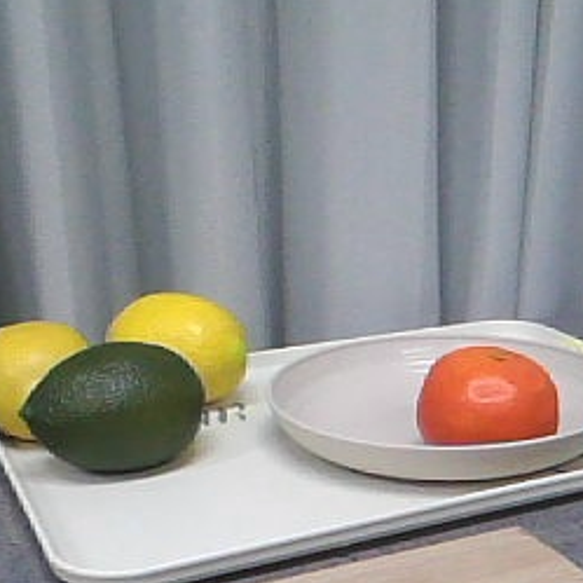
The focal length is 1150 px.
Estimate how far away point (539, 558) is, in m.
0.463
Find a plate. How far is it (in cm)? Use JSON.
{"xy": [345, 401], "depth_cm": 68.8}
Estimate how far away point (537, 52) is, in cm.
82.1
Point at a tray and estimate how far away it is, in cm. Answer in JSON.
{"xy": [247, 502], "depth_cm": 55.2}
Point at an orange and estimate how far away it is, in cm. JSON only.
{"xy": [485, 392], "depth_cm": 54.8}
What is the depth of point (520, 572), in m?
0.453
